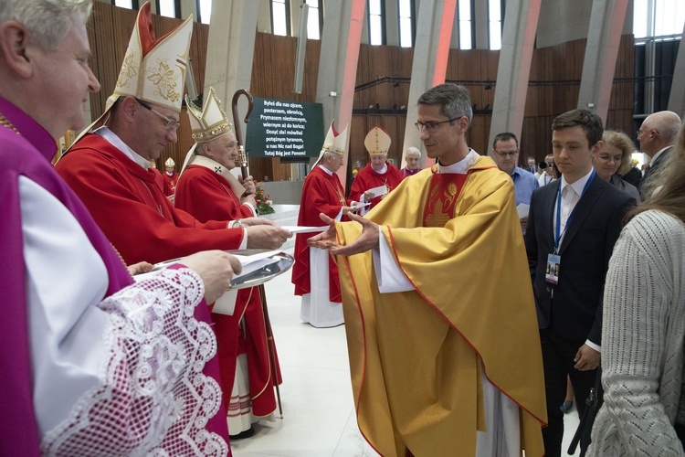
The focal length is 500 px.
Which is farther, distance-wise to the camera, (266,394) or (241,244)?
(266,394)

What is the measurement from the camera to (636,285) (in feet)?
3.65

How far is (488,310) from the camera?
205 cm

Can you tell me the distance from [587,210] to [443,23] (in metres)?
11.6

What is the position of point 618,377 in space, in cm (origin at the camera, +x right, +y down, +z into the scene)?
(63, 34, 115)

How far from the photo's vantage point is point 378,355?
2.14m

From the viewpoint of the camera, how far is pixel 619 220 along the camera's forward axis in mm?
2020

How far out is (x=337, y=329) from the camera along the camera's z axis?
5.11 m

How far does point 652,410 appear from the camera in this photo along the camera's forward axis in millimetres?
1090

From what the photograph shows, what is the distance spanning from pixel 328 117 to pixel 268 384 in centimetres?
922

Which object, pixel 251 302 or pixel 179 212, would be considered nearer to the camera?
pixel 179 212

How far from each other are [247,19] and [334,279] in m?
4.99

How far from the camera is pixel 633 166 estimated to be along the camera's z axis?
3840 millimetres

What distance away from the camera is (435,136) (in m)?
2.27

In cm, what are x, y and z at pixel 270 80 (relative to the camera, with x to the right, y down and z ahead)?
(-223, -458, 1563)

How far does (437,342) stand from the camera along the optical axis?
207cm

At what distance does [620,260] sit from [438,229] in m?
0.95

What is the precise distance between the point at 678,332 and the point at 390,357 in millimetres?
1198

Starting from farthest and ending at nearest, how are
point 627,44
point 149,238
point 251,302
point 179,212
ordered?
point 627,44 → point 251,302 → point 179,212 → point 149,238

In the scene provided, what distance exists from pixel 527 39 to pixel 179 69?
14.3 m

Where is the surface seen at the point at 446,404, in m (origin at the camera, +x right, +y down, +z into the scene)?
(0.43, 0.72, 2.07)

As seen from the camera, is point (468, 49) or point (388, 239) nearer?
point (388, 239)

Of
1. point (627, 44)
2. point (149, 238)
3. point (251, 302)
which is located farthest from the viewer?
point (627, 44)
